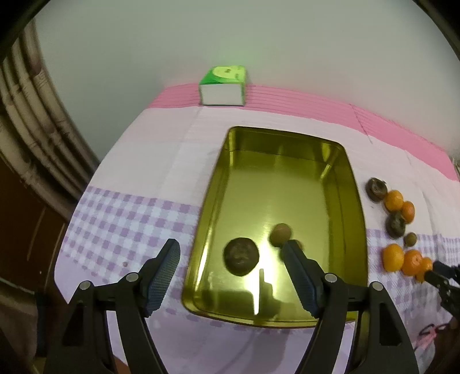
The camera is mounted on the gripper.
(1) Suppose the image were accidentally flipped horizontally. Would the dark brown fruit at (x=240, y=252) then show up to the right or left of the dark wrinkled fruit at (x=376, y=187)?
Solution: Right.
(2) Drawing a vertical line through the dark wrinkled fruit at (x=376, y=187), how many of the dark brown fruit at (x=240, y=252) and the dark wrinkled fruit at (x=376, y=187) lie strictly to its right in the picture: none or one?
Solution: None.
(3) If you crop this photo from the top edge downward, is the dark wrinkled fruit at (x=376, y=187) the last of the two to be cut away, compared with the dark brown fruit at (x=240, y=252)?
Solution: No.
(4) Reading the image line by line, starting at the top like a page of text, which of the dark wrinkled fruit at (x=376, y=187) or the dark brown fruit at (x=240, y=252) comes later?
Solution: The dark brown fruit.
